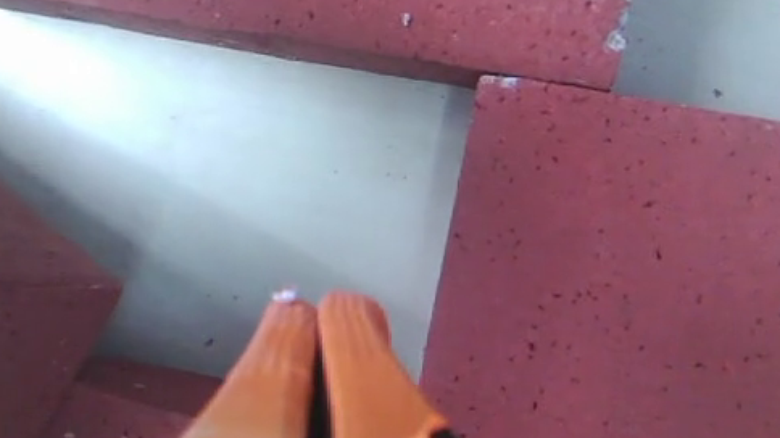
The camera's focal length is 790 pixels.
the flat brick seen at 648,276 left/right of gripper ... right
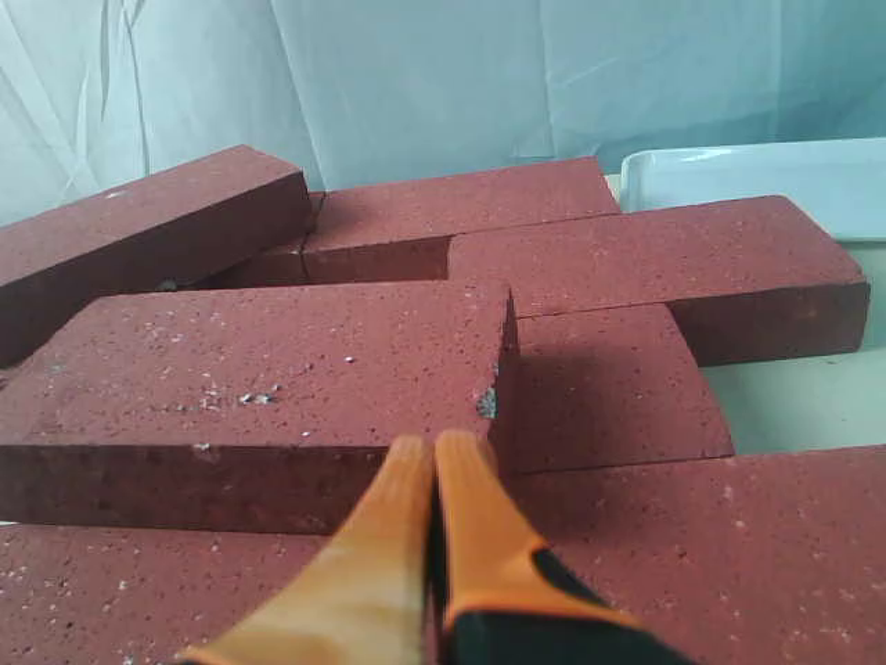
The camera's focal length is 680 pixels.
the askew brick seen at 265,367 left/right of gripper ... left
